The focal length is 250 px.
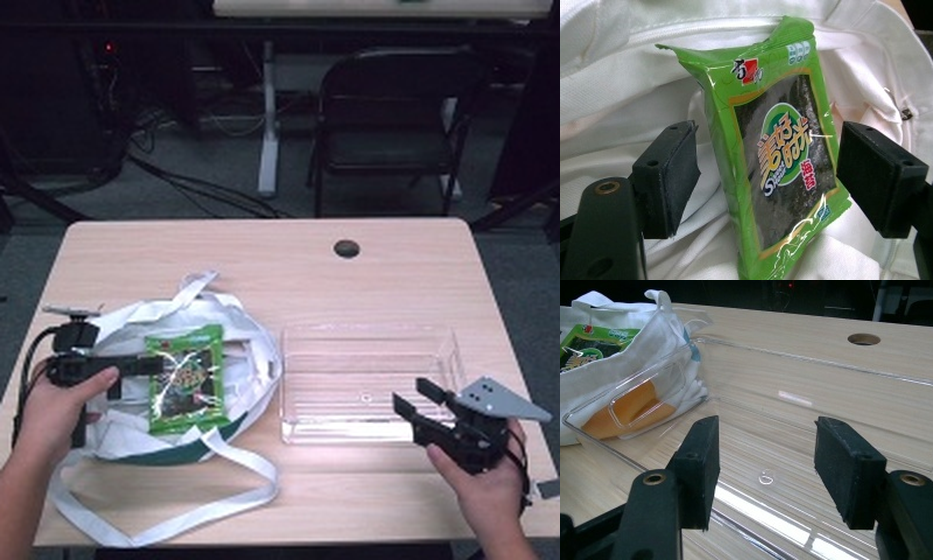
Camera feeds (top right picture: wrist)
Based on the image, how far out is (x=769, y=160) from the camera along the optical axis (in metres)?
0.141

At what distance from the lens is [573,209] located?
12.5cm

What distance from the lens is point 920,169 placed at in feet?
0.234

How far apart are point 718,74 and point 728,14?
57mm

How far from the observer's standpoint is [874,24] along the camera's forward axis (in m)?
0.190

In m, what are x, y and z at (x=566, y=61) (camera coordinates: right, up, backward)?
(-0.059, 0.026, -0.083)

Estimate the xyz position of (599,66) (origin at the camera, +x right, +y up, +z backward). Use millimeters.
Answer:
(-59, 29, -103)

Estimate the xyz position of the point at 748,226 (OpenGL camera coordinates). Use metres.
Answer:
(0.001, -0.047, -0.137)

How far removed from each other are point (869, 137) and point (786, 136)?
0.202ft

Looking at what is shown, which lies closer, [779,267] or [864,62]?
[779,267]

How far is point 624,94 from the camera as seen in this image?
0.119 metres

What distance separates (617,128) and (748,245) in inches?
4.09

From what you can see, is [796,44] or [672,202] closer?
[672,202]

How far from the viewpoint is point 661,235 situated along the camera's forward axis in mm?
78

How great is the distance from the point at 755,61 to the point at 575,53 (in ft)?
0.240

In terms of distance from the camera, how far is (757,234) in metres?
0.141

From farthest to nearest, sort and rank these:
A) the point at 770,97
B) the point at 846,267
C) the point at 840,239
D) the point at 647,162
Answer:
the point at 840,239, the point at 846,267, the point at 770,97, the point at 647,162

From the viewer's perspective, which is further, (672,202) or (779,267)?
(779,267)

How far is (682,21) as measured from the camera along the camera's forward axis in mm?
129

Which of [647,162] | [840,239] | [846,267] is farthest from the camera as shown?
[840,239]

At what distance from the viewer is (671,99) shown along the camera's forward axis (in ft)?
0.568

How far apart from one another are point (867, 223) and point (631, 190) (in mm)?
191

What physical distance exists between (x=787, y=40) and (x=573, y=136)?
128 millimetres
